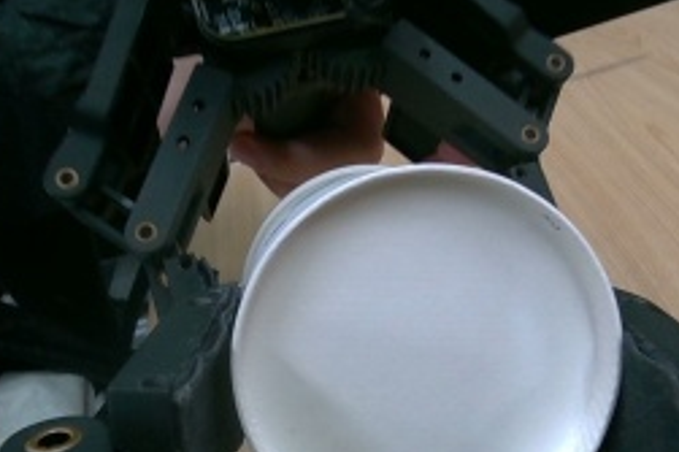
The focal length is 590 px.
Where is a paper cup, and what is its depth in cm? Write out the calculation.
Pixel: (428, 334)
Endpoints: (233, 357), (618, 357)
Span in the image = 618 - 233 = 385 px
True span ≈ 5.4 cm
Distance = focal length * true span / span in the image = 590 * 5.4 / 385 = 8.3 cm
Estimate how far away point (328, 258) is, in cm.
8.1
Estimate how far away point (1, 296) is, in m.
0.36
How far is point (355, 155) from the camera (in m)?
0.19
